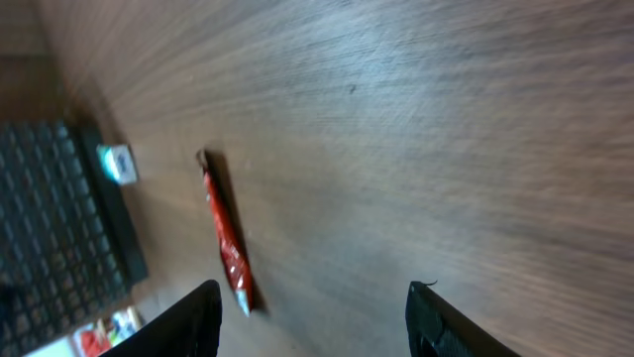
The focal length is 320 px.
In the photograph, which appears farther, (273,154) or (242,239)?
(242,239)

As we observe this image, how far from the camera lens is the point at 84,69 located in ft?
1.67

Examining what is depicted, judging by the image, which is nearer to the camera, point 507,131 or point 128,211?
point 507,131

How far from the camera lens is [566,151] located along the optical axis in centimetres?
9.3

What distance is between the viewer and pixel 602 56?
0.269 feet

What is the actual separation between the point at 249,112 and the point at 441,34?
12.9 cm

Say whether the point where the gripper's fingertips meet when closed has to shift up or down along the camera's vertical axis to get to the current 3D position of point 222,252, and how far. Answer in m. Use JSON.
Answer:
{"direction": "down", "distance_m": 0.030}

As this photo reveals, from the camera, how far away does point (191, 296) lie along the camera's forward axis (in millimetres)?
79

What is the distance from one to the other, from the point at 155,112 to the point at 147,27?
0.08 meters

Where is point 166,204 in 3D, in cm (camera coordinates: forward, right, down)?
(39.5, -18.1, 3.3)

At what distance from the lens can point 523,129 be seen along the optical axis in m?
0.10

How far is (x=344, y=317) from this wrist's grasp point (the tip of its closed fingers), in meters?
0.12

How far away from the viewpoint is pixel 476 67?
10.4cm

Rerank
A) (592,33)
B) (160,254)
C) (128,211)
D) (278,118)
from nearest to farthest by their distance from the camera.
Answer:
(592,33), (278,118), (160,254), (128,211)

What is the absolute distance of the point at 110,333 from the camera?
1.99 metres

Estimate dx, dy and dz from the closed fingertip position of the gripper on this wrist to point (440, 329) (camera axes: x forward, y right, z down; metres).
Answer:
(-0.025, 0.028, -0.002)

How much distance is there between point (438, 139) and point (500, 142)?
21mm

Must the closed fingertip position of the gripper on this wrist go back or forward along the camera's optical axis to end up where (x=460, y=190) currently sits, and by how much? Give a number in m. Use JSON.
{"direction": "forward", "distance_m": 0.025}

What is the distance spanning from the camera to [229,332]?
0.36m

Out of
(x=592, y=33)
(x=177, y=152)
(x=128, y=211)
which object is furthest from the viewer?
(x=128, y=211)

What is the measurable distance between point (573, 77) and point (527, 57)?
13mm

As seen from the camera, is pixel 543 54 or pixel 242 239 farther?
pixel 242 239

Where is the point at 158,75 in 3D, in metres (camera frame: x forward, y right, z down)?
(0.295, -0.143, -0.094)

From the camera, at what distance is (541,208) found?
0.10 meters

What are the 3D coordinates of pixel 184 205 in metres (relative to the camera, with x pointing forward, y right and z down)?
(0.347, -0.140, 0.030)

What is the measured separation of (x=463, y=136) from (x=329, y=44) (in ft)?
0.23

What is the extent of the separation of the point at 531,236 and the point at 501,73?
0.05 m
